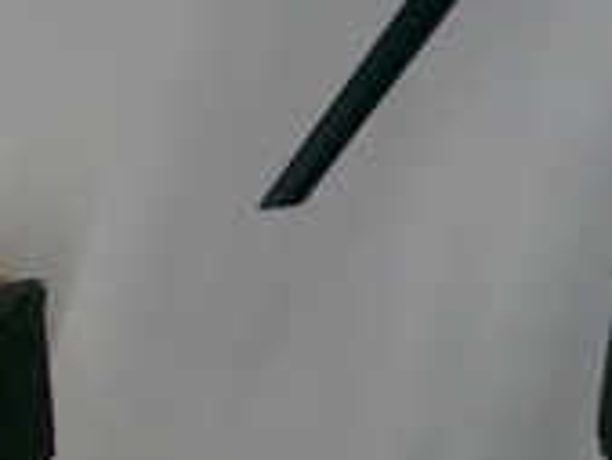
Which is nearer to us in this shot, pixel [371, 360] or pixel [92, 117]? pixel [371, 360]
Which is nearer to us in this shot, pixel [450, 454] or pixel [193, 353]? pixel [450, 454]
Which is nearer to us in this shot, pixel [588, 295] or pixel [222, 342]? pixel [588, 295]
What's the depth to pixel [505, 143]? 8.2 inches
